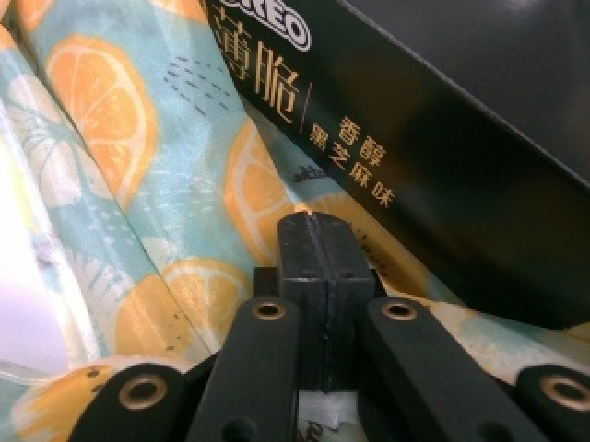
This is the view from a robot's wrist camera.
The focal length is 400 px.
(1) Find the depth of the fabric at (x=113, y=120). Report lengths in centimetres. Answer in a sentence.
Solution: The estimated depth of the fabric at (x=113, y=120) from the camera is 9.2 centimetres.
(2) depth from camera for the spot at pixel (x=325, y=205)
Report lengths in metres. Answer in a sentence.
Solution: Seen from the camera, the spot at pixel (x=325, y=205) lies at a depth of 0.110 metres.
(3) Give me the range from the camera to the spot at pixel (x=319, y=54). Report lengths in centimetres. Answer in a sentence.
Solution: Looking through the camera, the spot at pixel (x=319, y=54) is about 9.7 centimetres away.
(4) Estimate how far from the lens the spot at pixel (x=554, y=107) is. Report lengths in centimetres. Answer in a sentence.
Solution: The distance from the camera to the spot at pixel (x=554, y=107) is 7.8 centimetres.
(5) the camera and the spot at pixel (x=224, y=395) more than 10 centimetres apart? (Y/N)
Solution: N
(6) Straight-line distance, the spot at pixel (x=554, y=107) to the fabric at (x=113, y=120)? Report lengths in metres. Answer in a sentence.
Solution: A straight line from the spot at pixel (x=554, y=107) to the fabric at (x=113, y=120) would be 0.093 metres long.
